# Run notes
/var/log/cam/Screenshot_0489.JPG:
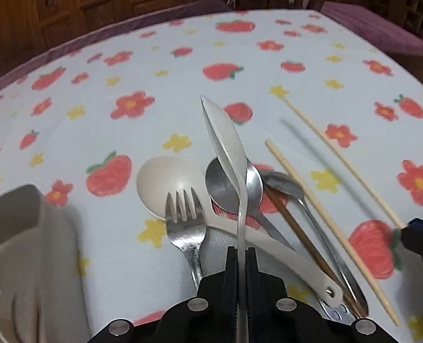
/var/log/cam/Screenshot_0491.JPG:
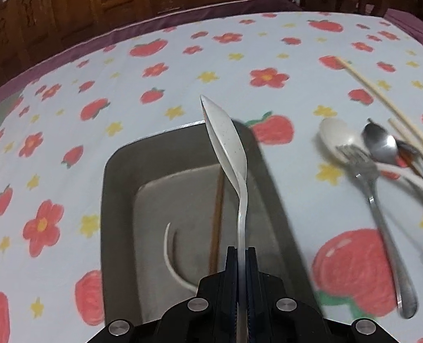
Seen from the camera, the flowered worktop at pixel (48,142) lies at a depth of thirty-three centimetres.
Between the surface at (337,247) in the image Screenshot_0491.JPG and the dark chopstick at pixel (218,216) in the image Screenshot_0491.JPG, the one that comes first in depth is the surface at (337,247) in the image Screenshot_0491.JPG.
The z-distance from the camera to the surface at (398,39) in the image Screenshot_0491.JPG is forty-one centimetres.
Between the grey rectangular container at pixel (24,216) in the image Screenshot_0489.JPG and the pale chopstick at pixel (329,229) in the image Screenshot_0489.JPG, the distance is twenty-five centimetres.
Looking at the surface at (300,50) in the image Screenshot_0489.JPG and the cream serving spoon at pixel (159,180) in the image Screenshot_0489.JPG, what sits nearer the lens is the cream serving spoon at pixel (159,180) in the image Screenshot_0489.JPG.
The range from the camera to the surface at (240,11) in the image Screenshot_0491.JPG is eighty-six centimetres.
